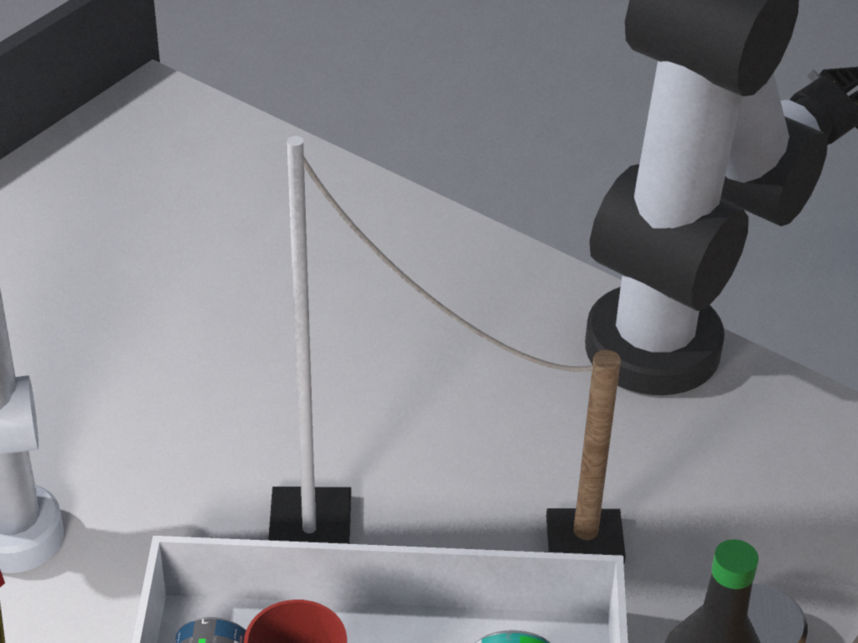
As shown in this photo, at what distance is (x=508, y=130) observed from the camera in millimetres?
3492

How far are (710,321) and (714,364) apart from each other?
0.048 metres

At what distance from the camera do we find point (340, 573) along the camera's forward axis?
1536mm

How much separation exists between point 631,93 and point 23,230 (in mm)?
1899

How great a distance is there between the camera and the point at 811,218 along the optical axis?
3.312 m

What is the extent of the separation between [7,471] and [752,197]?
79.7 centimetres

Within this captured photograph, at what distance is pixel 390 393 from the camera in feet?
5.771

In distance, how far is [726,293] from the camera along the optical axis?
315.2 centimetres

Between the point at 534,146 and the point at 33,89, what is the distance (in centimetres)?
158.3

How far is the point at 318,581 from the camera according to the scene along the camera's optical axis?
1.544 meters

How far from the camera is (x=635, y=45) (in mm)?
1574

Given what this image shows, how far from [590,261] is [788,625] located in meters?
1.732

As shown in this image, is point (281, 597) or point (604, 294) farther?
point (604, 294)

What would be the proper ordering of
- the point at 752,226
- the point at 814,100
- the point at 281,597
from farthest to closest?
the point at 752,226 → the point at 814,100 → the point at 281,597

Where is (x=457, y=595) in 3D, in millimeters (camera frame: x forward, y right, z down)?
(1550, 25, 238)

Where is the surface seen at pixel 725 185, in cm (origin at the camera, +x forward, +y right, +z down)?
(184.1, 30.5, -14.0)

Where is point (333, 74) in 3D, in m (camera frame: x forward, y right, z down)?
(3.617, -0.193, -0.500)

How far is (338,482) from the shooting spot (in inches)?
65.77

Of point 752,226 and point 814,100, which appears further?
point 752,226

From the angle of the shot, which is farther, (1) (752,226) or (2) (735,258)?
(1) (752,226)

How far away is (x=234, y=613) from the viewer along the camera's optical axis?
1552mm

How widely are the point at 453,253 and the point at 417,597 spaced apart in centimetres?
48.1

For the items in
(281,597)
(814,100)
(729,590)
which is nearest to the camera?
(729,590)
